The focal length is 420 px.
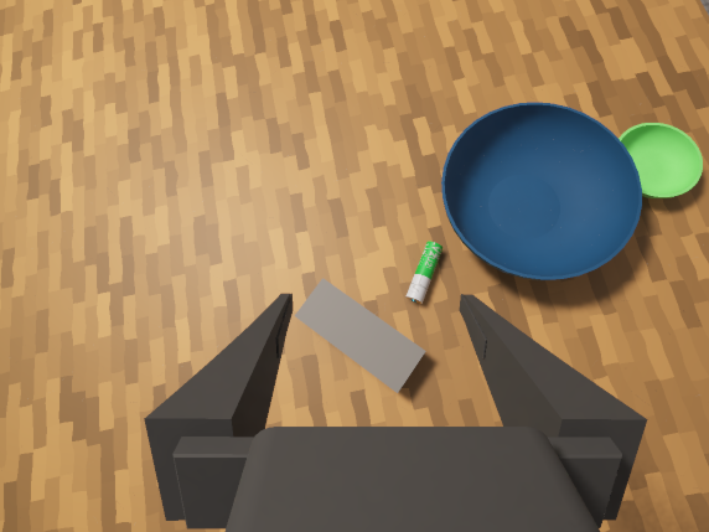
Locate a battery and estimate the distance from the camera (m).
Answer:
[424,272], 0.441 m

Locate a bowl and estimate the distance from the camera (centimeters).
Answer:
(541, 191), 46.5 centimeters

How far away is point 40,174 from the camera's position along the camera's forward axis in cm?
54.1

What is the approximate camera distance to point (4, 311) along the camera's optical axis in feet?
1.632

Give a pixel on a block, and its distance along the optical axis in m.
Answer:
(360, 335), 0.423 m

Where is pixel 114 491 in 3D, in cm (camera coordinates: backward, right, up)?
(-43.6, -24.2, -22.7)

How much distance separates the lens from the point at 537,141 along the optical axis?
465 millimetres

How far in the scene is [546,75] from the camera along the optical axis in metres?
0.505

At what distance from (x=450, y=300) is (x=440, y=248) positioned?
2.21 inches

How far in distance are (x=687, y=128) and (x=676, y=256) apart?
15.4 cm

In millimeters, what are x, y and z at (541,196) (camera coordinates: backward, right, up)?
(-464, 206, 77)

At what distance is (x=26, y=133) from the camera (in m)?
0.559

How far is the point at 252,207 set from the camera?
0.500 metres

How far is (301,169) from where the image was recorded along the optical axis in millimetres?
506

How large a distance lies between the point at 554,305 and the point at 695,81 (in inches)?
12.68

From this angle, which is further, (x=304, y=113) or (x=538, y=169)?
(x=304, y=113)

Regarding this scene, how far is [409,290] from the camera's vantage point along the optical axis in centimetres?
44.2

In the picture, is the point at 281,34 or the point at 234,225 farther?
the point at 281,34

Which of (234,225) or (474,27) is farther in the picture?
(474,27)

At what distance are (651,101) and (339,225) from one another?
389mm
